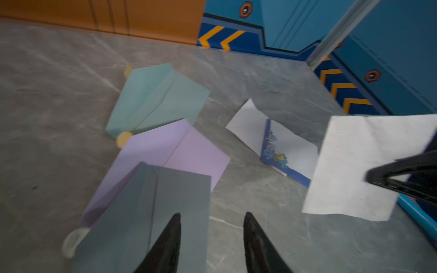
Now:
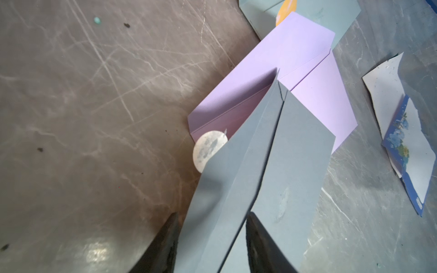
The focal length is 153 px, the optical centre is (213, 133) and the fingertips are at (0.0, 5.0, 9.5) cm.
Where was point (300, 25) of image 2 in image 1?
[153, 132]
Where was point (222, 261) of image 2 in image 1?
out of view
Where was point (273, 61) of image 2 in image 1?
[139, 158]
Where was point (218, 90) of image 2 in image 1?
[100, 191]
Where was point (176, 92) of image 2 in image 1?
[73, 209]
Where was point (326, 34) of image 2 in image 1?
[181, 123]
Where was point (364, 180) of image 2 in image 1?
[253, 193]
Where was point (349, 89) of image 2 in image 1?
[216, 139]
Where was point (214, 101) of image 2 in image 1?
[102, 199]
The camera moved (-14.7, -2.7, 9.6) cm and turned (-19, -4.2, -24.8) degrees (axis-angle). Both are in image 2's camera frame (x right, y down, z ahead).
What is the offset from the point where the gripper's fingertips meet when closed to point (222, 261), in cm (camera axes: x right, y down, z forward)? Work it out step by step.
Same point in image 1: out of view, so can't triangulate
Depth ≈ 12.5 cm
Right of the camera ≈ 0.8 cm
Down from the camera ≈ 9.8 cm
Offset = (right, down, depth) - fingertips = (0.8, 9.8, 12.5) - (0.0, 5.0, 9.5) = (0.8, 4.8, 3.0) cm
If I closed now, would that point be between the fingertips? no
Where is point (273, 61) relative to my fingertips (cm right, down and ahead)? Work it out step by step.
Same point in image 1: (139, 158)
Lens distortion: small
With the camera's turn undone = (139, 158) rotated by (19, 4.2, 24.8) degrees = (157, 77)
Disparity in x = 157 - 273 = -116 px
Pixels from centre = 157 - 213 = -56 px
Depth = (focal length · move right - pixels from centre · move ahead) / disparity = (153 · (-14.7) - (-56) · 9.6) / (-116) = (-2249.1 - (-537.6)) / (-116) = -1711.5 / (-116) = 14.8 cm
Right of the camera ≈ 5.8 cm
Down from the camera ≈ -6.5 cm
Offset = (right, down, depth) - fingertips = (5.8, -6.5, 14.8) - (0.0, 5.0, 9.5) = (5.8, -11.5, 5.3) cm
If I closed now, would that point be between the fingertips? no
